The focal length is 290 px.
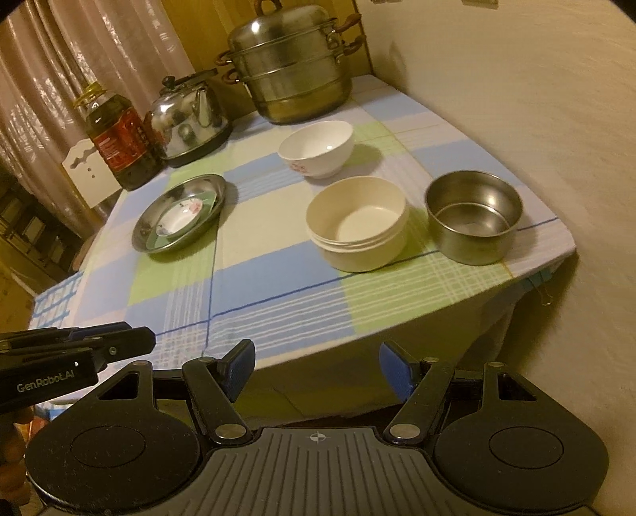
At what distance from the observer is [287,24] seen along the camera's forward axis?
0.468 m

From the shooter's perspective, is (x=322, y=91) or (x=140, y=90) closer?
(x=322, y=91)

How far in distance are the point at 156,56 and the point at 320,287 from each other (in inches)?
71.70

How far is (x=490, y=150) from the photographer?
401mm

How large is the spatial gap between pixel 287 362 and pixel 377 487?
26.1 cm

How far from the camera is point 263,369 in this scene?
0.980ft

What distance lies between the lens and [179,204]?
546 millimetres

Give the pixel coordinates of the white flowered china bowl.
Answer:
[317,147]

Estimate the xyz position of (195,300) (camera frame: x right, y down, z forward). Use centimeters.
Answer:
(-16.2, 3.5, 39.0)

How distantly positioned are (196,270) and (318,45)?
0.533m

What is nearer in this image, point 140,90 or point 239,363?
point 239,363

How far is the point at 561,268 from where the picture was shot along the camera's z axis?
30.9 cm

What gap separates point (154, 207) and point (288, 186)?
305mm

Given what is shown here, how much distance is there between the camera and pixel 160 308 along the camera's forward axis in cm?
40.2

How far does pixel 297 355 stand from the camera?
0.293 metres

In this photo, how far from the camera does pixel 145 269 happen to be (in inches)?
18.84

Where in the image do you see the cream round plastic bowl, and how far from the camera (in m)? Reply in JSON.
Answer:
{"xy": [357, 222], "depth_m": 0.382}

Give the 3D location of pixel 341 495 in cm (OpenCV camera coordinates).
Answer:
(0.5, 3.7, 4.0)

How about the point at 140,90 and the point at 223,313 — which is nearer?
the point at 223,313
